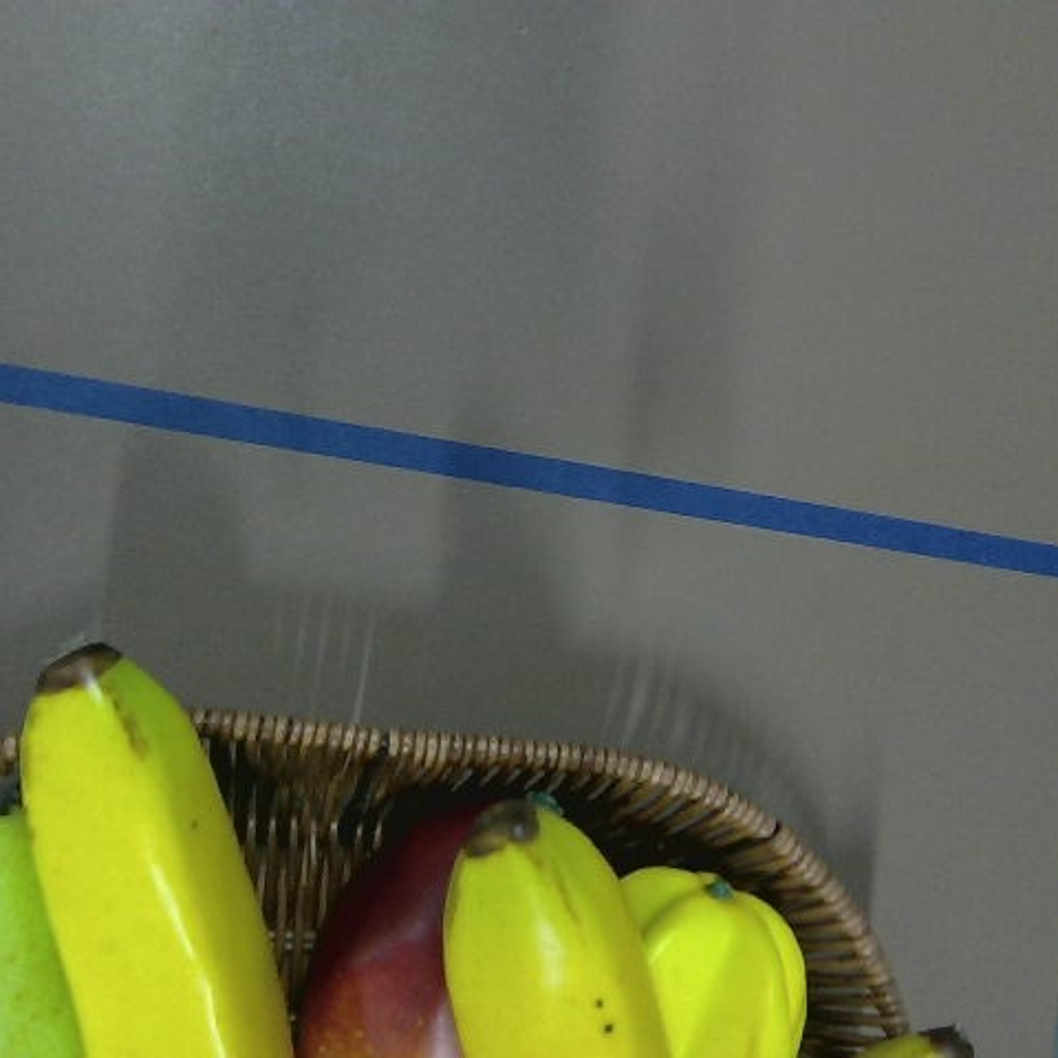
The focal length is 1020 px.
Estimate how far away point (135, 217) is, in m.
0.272
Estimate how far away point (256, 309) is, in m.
0.278
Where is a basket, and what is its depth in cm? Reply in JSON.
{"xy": [318, 792], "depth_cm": 26.3}
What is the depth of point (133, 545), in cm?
27.5
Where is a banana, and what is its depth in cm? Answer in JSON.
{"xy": [146, 887], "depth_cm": 20.3}
